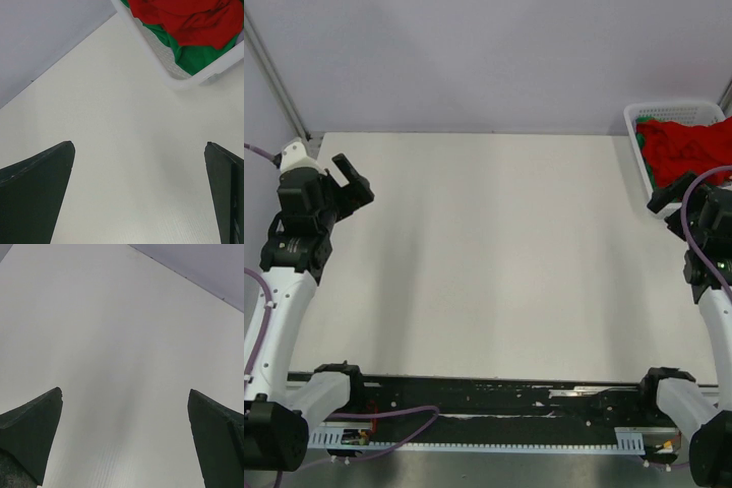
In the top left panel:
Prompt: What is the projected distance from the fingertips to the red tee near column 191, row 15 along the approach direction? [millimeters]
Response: 204mm

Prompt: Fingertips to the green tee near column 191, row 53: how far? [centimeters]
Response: 22.7cm

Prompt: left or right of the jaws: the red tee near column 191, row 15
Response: right

